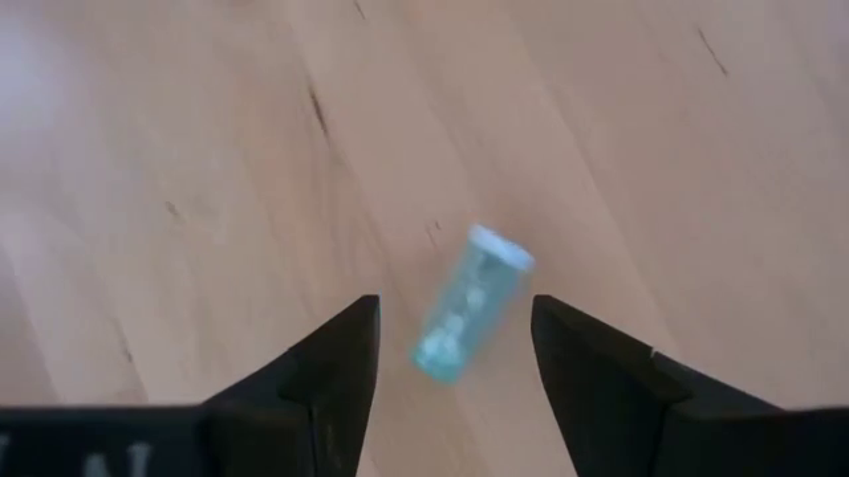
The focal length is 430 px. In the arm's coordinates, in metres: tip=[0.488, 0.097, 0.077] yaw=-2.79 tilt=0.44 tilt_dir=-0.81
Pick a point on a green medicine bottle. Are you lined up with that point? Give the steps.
Green medicine bottle: at (467, 308)
Where the gripper would land: (484, 286)
Offset right in the image ≈ -0.008 m
Offset up in the image ≈ -0.009 m
Image right, in the arm's axes = (cos(yaw), sin(yaw)) = (cos(-2.79), sin(-2.79)) = (-0.939, -0.344)
Image up, in the arm's axes = (-sin(yaw), cos(yaw)) = (0.344, -0.939)
Move = offset right * image right + offset up * image up = -0.008 * (-0.939, -0.344) + (-0.009) * (0.344, -0.939) = (0.004, 0.011) m
Target = tip + move = (0.488, 0.097) + (0.004, 0.011) = (0.492, 0.108) m
Length of the move = sqrt(0.004^2 + 0.011^2) = 0.012 m
Lined up (within 0.02 m)? 0.012 < 0.02, so yes
